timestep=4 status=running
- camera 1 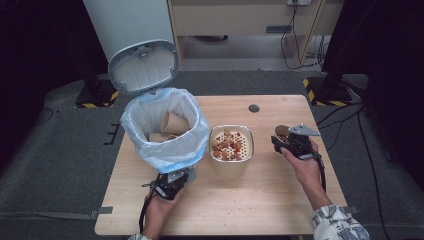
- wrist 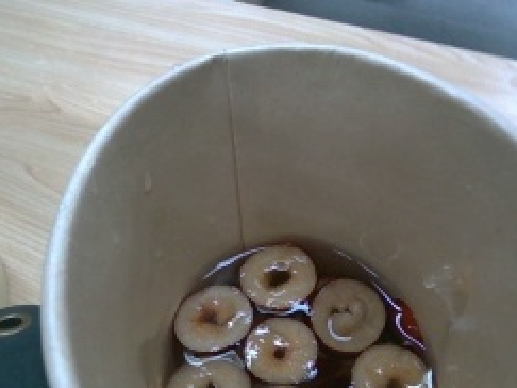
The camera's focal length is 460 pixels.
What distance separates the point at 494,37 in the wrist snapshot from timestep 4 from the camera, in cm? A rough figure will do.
approximately 160 centimeters

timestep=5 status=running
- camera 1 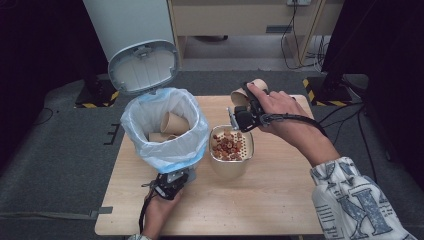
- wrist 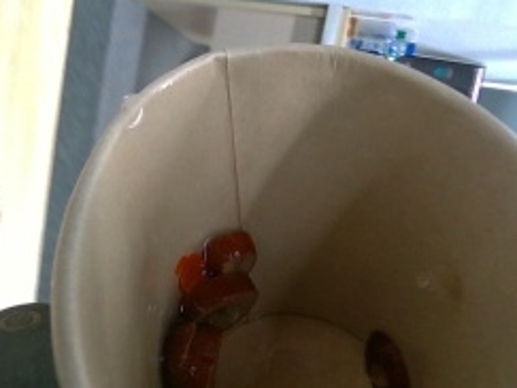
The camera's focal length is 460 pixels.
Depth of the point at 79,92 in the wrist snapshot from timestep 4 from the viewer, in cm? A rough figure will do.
approximately 30 centimeters

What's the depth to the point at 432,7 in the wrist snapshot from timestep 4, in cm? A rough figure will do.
approximately 172 centimeters

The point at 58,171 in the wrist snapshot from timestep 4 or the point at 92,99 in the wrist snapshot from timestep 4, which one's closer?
the point at 58,171 in the wrist snapshot from timestep 4

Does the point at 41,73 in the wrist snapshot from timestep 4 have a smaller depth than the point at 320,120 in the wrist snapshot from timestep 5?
no

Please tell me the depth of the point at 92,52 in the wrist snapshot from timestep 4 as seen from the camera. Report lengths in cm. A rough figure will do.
approximately 34 centimeters

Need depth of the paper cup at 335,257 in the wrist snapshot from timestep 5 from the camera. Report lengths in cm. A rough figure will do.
approximately 12 centimeters

